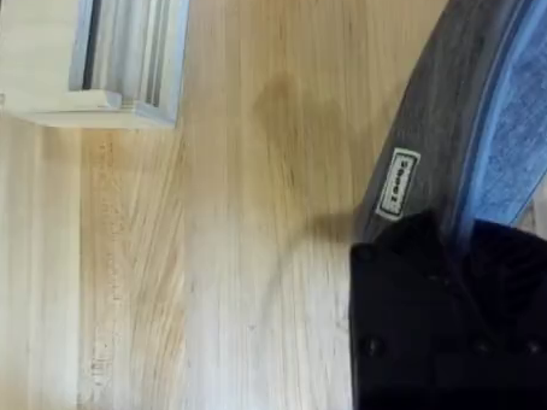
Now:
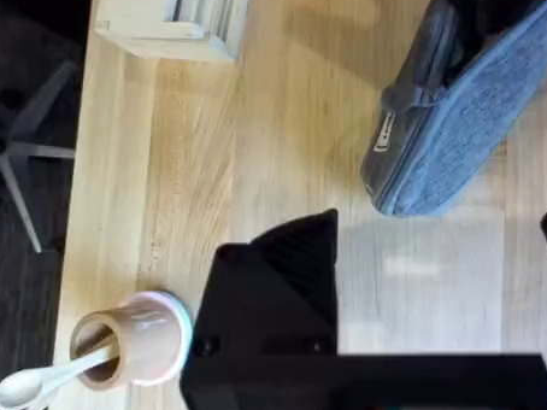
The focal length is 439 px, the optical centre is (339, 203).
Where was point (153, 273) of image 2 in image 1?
[96, 405]
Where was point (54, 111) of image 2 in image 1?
hidden
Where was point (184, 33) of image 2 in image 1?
[97, 104]
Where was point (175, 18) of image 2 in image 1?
[85, 86]
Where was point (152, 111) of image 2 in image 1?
[79, 195]
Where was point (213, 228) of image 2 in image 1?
[166, 342]
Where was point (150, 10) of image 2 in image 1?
[51, 76]
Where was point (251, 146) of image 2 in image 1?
[203, 232]
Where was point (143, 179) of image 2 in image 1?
[75, 282]
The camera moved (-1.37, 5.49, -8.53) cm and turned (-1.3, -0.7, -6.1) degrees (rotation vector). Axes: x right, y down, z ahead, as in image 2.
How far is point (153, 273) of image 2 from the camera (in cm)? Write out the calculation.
In image 1: (96, 405)
Lens distortion: small
Without the rotation = (96, 405) rotated by (1.3, 0.7, 6.1) degrees = (86, 366)
Disparity in y = 366 - 273 = 93 px
Pixels from centre = 366 - 203 = 163 px
Depth = (focal length * move down - pixels from centre * move ahead) / disparity = (439 * 5.49 - 163 * (-8.53)) / 93 = (2410.11 - (-1390.39)) / 93 = 3800.5 / 93 = 40.9 cm
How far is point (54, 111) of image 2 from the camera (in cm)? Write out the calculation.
In image 1: hidden, so can't triangulate
Estimated depth: about 171.1 cm
